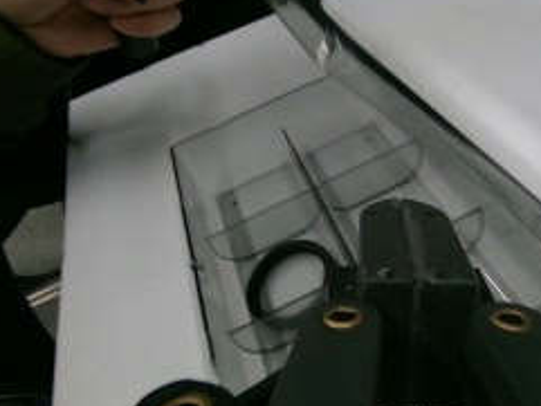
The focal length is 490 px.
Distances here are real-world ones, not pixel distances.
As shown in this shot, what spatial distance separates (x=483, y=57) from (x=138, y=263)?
0.257 meters

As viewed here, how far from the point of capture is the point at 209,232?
280mm

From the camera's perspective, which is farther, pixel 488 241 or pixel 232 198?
pixel 232 198

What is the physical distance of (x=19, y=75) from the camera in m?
0.322

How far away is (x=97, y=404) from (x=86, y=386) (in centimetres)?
1.3

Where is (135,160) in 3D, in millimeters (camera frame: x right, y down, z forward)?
(-96, -31, 378)

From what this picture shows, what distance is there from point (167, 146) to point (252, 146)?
108 millimetres

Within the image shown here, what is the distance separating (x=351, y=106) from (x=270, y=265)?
0.356ft

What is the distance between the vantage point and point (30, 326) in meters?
0.486

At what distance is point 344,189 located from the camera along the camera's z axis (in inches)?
10.67

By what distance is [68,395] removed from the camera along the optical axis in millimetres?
250

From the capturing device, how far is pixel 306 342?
2.49 inches

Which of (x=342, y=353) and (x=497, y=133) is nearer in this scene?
(x=342, y=353)

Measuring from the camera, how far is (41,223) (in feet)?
5.274

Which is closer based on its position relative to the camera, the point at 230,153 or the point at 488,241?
the point at 488,241

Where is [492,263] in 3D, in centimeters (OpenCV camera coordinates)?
(9.9, 2.7, 20.5)

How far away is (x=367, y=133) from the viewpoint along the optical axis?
0.969 ft

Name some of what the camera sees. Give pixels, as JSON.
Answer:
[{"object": "ring", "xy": [283, 268]}]
